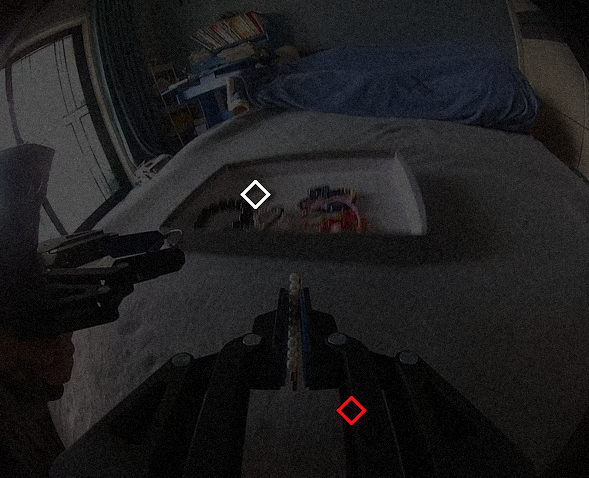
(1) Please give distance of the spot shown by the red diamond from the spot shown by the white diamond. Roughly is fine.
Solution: 32 centimetres
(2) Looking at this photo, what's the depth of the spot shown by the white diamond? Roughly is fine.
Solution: 34 centimetres
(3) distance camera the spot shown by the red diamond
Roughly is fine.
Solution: 5 centimetres
